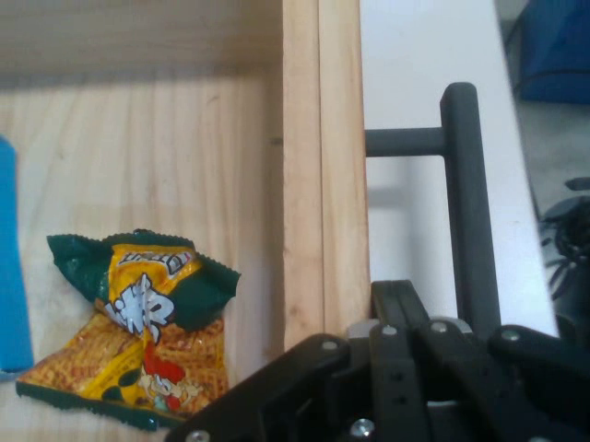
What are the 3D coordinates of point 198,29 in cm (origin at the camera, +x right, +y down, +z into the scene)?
(-4.9, -9.7, 28.5)

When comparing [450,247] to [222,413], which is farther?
[450,247]

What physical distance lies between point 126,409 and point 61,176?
13.7 centimetres

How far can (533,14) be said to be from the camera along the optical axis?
32.89 inches

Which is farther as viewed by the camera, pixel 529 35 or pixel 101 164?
pixel 529 35

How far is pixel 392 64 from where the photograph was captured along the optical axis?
32.6 centimetres

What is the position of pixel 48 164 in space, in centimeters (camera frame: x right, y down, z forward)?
(-13.7, -3.1, 31.2)

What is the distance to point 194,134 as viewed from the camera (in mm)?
309

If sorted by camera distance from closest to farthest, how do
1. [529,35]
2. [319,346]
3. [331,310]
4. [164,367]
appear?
[319,346]
[331,310]
[164,367]
[529,35]

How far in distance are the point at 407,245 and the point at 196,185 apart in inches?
4.61

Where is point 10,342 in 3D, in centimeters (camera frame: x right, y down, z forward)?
(-13.5, 5.8, 26.7)

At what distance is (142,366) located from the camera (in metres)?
0.245

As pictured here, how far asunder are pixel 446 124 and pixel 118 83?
7.27 inches

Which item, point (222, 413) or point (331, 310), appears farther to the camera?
point (331, 310)

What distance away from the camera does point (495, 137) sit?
305 millimetres

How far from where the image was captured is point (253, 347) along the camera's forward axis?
0.269m

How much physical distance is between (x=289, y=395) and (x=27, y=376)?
0.589ft

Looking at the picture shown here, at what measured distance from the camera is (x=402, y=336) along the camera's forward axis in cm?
13.3

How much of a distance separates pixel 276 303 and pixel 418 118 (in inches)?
5.22

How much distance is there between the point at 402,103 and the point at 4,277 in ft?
0.752

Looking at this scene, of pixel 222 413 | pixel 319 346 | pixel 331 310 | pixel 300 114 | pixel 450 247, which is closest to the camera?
pixel 222 413

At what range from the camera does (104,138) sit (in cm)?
31.3

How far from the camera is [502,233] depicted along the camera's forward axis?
291 mm
